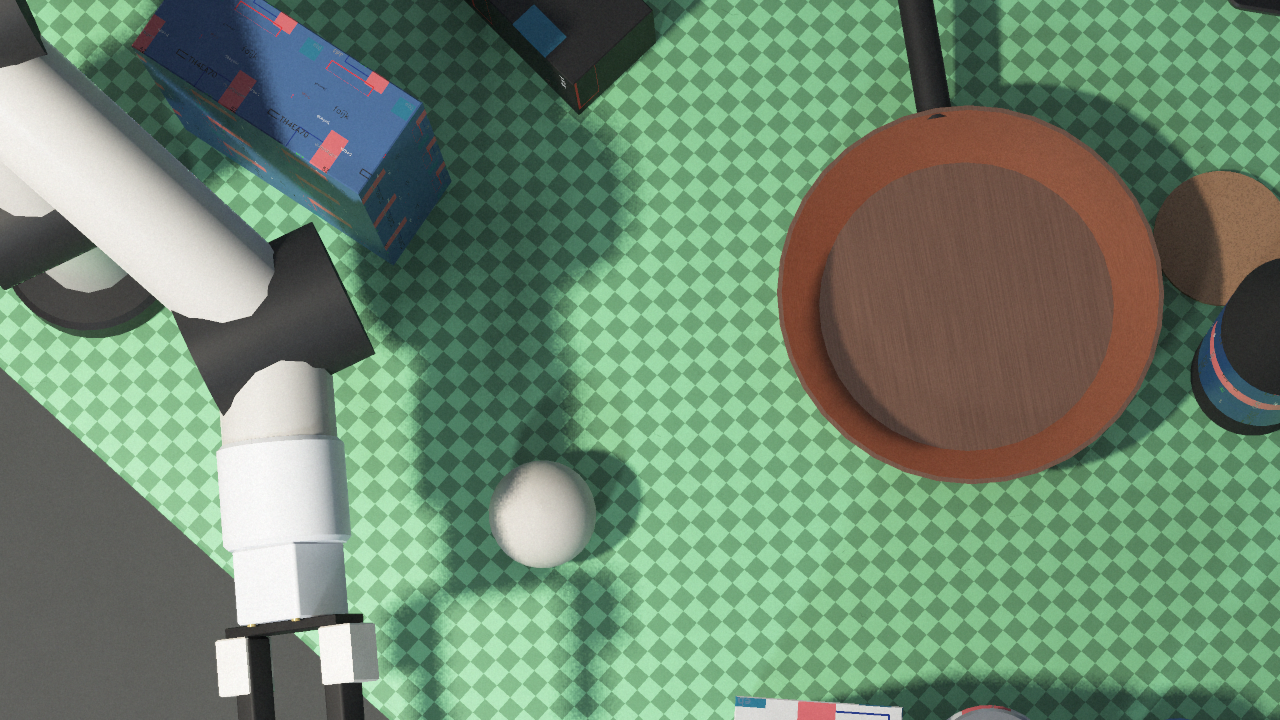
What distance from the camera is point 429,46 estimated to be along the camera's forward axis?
2.301 meters

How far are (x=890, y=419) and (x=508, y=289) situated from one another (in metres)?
0.256

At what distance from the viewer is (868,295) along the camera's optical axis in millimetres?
2259

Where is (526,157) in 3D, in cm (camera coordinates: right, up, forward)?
(-7.3, 13.0, 228.6)

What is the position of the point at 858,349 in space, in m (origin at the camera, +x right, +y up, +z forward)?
(0.138, 0.007, 2.253)

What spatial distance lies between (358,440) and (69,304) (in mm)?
201

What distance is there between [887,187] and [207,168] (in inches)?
17.18

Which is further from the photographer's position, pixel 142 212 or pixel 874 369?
pixel 874 369

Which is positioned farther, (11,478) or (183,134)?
(11,478)

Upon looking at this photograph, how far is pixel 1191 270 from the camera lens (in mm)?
2255

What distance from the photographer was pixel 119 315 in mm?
2240

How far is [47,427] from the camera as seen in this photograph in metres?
3.200

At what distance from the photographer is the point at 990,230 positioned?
89.13 inches

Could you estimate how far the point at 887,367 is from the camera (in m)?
2.250

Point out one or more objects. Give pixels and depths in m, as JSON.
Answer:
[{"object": "ball", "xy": [542, 514], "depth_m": 2.178}, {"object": "box", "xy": [299, 116], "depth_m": 2.083}]

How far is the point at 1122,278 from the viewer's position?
88.40 inches

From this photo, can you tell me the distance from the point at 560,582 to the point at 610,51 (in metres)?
0.334

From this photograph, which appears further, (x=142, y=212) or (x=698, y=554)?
(x=698, y=554)
